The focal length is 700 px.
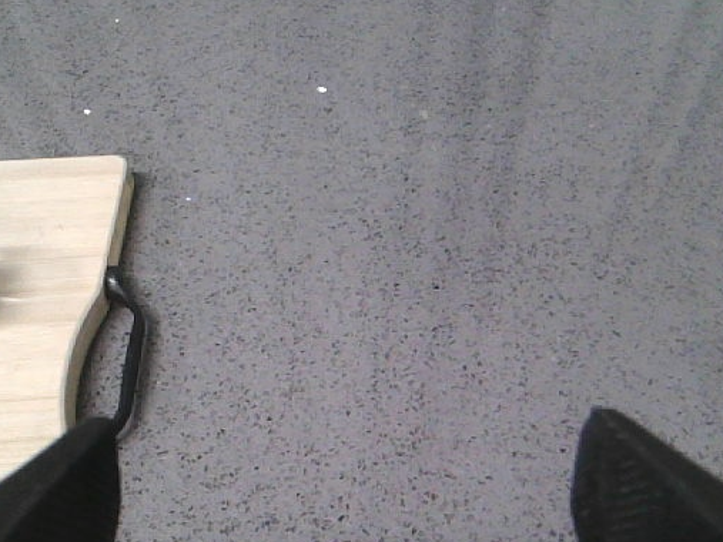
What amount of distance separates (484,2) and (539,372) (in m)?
0.331

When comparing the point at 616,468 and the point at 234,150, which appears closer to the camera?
the point at 616,468

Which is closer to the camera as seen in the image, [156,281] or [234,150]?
[156,281]

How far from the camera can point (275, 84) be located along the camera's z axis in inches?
18.65

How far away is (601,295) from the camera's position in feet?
1.161

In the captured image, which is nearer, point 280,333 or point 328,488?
point 328,488

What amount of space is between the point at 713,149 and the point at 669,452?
38.2cm

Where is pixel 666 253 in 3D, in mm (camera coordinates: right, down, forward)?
(161, -9, 372)

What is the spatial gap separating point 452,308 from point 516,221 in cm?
7.2

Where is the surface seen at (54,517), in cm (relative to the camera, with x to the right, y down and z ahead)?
(-3.9, 3.1, 8.9)

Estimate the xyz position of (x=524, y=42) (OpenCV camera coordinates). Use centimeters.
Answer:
(11.6, -16.3, 50.1)

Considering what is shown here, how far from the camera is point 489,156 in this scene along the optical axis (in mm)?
423

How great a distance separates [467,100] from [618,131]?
96 mm

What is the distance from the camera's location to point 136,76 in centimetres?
48.2

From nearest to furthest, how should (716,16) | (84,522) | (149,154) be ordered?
1. (84,522)
2. (149,154)
3. (716,16)

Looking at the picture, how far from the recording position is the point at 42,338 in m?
0.319

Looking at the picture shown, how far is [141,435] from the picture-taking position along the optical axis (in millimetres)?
307

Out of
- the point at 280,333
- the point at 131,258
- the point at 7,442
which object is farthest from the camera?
the point at 131,258

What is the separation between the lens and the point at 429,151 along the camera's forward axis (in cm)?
42.7

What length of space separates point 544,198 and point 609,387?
0.405ft

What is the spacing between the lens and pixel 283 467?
29.6 cm

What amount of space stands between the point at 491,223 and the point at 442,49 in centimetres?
17.2

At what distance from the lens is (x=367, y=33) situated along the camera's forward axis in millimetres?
513
